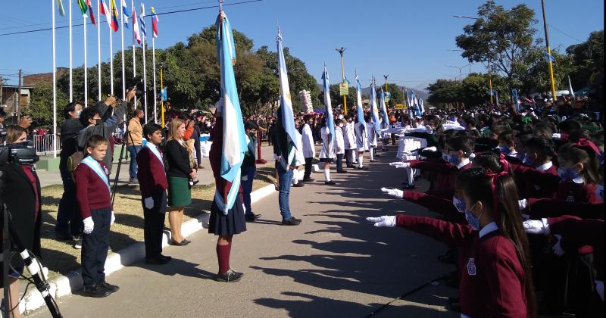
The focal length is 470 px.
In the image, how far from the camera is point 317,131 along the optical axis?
2731cm

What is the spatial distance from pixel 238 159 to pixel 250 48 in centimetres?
4342

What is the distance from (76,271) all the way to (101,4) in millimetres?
17647

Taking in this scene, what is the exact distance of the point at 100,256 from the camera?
17.0 ft

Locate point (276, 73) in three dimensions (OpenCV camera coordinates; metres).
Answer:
(-2.95, -9.43, 51.47)

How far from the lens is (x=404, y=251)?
21.2 ft

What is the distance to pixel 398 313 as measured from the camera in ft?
14.6

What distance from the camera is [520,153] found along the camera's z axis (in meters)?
6.12

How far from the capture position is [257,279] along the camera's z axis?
552 centimetres

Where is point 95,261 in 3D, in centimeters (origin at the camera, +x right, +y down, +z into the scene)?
(-225, 111, 509)

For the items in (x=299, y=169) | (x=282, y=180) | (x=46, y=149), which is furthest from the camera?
(x=46, y=149)

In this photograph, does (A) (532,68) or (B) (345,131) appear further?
(A) (532,68)

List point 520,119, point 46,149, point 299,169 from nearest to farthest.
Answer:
point 520,119
point 299,169
point 46,149

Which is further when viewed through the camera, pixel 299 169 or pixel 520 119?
pixel 299 169

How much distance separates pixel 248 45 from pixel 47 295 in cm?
4563

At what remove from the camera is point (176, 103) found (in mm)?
36656

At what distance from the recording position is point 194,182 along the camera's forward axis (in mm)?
7512

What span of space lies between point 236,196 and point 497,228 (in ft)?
11.5

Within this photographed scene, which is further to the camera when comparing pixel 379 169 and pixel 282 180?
pixel 379 169

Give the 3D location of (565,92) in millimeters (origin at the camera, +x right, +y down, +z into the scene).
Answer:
(15927, -4022, 28484)

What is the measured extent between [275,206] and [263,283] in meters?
4.83

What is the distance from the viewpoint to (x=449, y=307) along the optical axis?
14.9 feet

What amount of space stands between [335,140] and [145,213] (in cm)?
925
